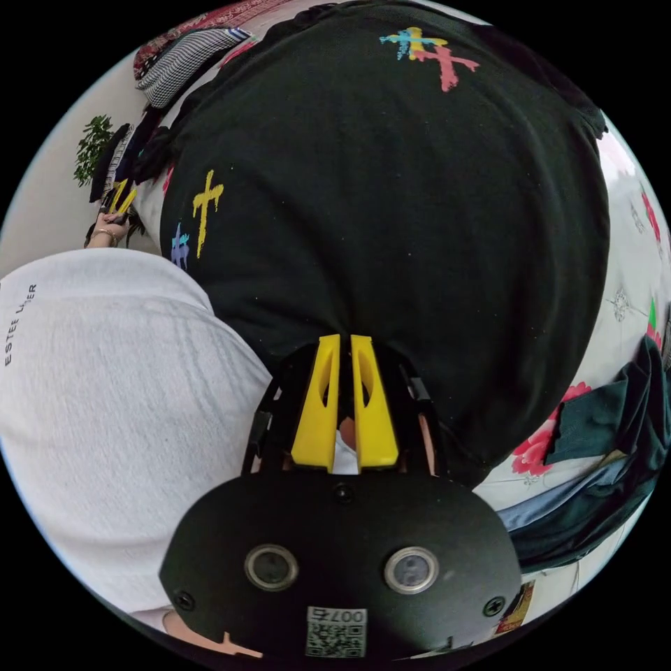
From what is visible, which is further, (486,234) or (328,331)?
(328,331)

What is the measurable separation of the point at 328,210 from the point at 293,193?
0.135 feet

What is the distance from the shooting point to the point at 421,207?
114 mm

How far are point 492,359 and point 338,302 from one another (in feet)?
0.449

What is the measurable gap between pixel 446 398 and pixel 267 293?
19.4 centimetres

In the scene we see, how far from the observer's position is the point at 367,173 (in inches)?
4.63

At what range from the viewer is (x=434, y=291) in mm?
130

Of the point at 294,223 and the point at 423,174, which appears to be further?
the point at 294,223

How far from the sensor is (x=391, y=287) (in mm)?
141

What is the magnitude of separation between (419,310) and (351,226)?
0.083m

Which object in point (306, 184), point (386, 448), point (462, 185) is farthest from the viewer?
point (306, 184)

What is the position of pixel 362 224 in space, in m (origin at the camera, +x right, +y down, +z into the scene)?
(0.020, -0.089, 0.132)

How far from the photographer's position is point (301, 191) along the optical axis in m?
0.140

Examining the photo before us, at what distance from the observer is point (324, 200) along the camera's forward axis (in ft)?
0.445

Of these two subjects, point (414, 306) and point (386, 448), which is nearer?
point (386, 448)

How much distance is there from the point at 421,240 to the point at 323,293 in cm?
9.0

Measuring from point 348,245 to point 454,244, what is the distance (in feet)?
0.261

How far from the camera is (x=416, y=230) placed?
0.394ft

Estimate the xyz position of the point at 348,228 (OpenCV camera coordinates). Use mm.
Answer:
(9, -87, 137)

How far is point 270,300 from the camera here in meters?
0.182

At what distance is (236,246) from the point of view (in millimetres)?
186

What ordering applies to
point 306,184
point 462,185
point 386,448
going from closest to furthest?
point 386,448 < point 462,185 < point 306,184

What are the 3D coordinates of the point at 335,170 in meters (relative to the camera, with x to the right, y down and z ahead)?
(-0.001, -0.139, 0.124)
